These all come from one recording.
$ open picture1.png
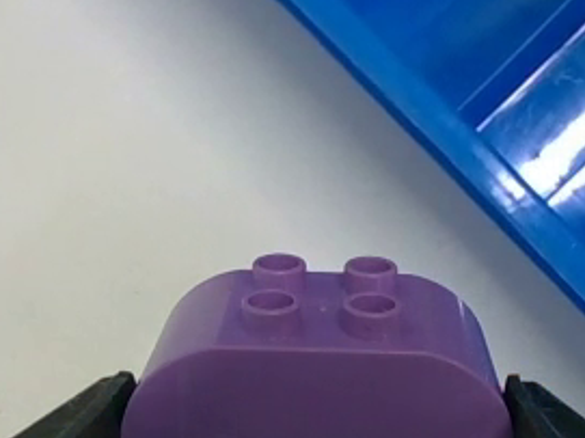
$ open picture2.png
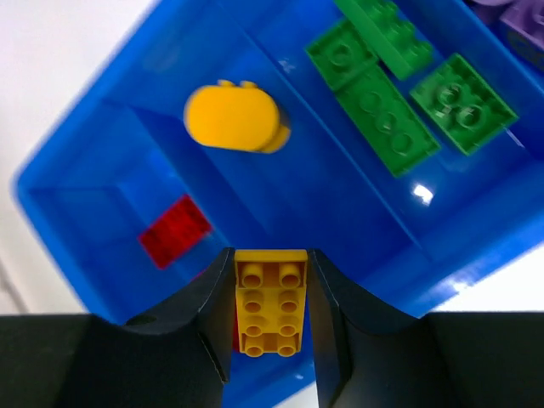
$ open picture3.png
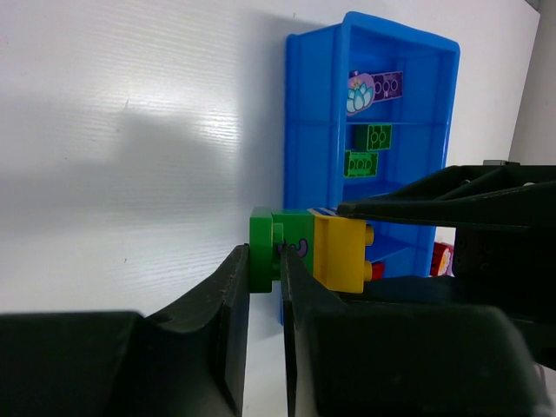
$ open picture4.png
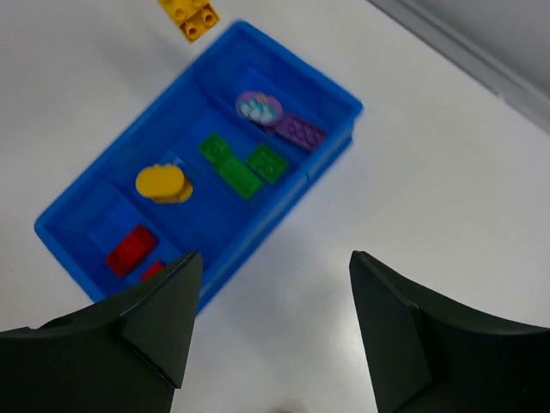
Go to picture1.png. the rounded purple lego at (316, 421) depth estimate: 0.130 m
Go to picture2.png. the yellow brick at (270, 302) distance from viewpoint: 0.147 m
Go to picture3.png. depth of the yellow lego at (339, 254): 0.145 m
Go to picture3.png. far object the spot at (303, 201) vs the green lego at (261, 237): the spot at (303, 201)
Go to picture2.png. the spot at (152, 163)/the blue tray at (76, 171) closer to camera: the blue tray at (76, 171)
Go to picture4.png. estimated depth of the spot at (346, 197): 0.428 m
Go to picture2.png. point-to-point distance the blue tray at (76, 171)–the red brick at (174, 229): 0.076 m
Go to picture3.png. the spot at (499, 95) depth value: 0.669 m
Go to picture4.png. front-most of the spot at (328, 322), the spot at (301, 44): the spot at (328, 322)
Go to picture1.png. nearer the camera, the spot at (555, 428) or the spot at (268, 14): the spot at (555, 428)
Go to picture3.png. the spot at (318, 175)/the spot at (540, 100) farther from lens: the spot at (540, 100)
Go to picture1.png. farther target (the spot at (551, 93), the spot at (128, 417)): the spot at (551, 93)
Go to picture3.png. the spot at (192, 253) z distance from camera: 0.331 m
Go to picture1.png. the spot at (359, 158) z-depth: 0.327 m
